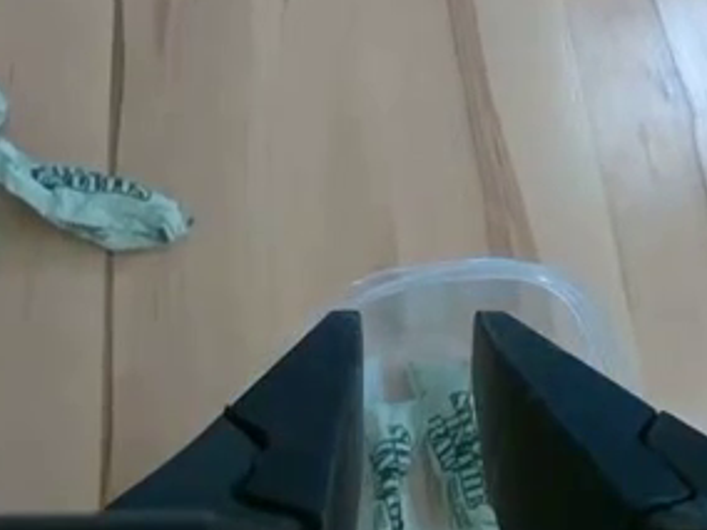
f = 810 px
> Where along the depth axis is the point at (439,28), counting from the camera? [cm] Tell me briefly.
28.7 centimeters, roughly.
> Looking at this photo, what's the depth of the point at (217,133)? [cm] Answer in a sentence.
It's 23.8 centimeters away.
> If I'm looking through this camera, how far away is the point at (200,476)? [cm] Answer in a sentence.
It's about 6.5 centimeters away.
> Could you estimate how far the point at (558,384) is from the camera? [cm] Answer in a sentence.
The camera is 8.4 centimeters from the point at (558,384).
